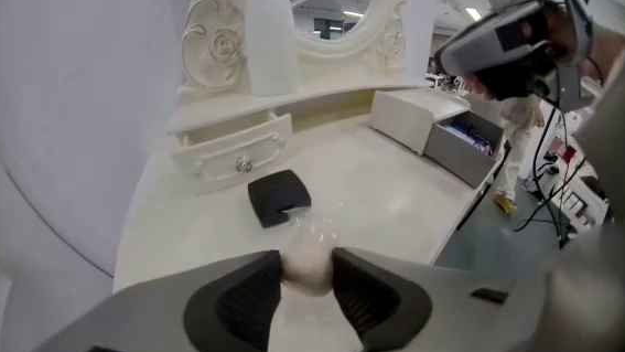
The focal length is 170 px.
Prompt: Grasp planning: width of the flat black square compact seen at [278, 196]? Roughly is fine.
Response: ~6 cm.

